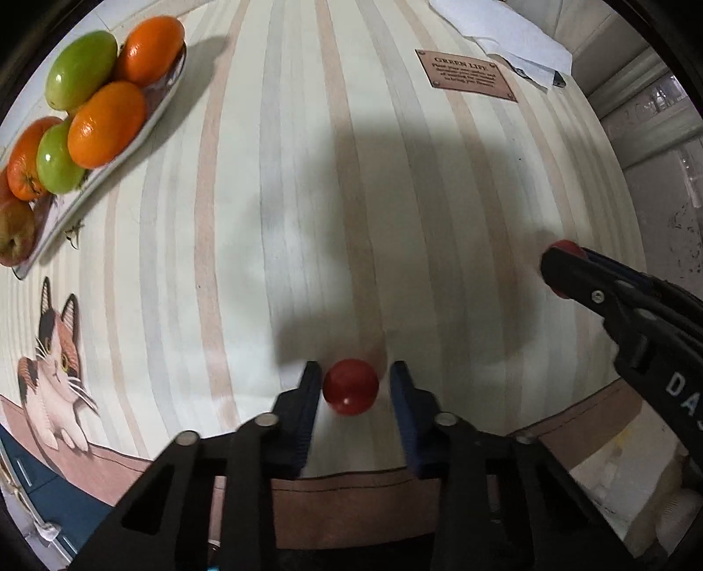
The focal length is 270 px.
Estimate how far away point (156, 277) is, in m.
0.13
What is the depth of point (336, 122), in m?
0.13
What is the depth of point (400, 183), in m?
0.13
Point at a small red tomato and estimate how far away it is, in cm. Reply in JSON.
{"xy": [351, 387], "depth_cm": 11.2}
